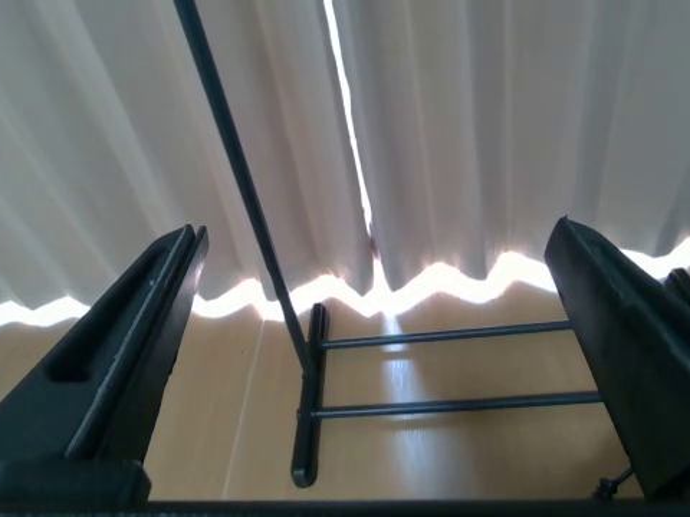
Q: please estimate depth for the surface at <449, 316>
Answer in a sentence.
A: Looking through the camera, the surface at <449, 316> is about 104.9 centimeters away.
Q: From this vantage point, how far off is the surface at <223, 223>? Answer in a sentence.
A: Relative to the camera, the surface at <223, 223> sits at a depth of 109.0 centimeters.
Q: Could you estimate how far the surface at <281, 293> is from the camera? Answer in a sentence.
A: The surface at <281, 293> sits 82.2 centimeters from the camera.
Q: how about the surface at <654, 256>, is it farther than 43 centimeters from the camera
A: yes
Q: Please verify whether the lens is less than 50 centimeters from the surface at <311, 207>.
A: no
